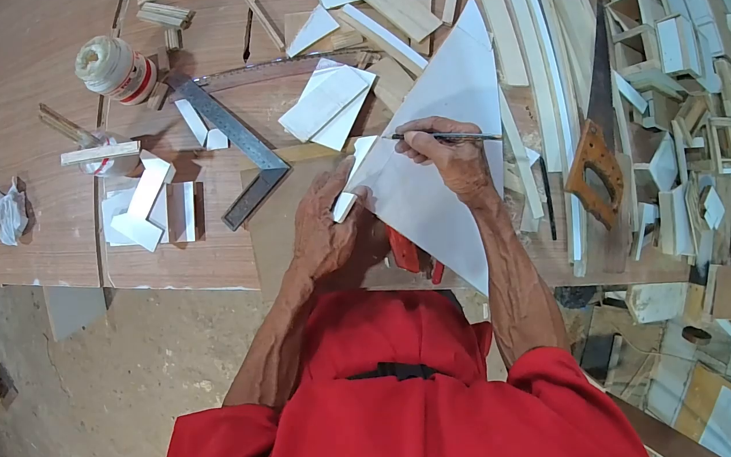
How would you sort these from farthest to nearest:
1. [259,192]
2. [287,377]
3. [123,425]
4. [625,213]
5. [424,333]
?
[123,425] → [625,213] → [259,192] → [424,333] → [287,377]

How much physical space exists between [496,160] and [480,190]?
0.15 m

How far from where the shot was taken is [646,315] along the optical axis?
589 mm

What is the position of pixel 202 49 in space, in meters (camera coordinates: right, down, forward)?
(-0.246, -0.284, 0.459)

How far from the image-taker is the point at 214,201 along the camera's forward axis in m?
0.48

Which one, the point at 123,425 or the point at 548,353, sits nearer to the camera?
the point at 548,353

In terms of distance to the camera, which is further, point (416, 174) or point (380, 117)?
point (380, 117)

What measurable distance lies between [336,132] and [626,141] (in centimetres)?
52.8

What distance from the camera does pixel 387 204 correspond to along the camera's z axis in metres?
0.44

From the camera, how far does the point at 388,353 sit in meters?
0.39

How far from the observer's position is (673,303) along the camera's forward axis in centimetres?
60.0

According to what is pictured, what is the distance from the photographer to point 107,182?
463 millimetres

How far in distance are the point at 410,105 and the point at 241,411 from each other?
41.6 centimetres

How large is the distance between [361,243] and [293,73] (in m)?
0.27

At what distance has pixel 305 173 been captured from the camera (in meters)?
0.47

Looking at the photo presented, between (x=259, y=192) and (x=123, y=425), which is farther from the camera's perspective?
(x=123, y=425)

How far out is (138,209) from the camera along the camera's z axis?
42.2 cm

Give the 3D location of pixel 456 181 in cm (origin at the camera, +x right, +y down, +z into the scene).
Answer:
(10.1, -5.4, 38.5)

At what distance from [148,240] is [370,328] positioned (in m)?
0.32

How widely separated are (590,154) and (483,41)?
0.807ft

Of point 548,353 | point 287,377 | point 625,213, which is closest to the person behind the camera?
point 548,353

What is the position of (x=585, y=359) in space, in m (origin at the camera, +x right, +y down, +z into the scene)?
(1.132, 0.634, 1.469)

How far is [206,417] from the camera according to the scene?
315 mm
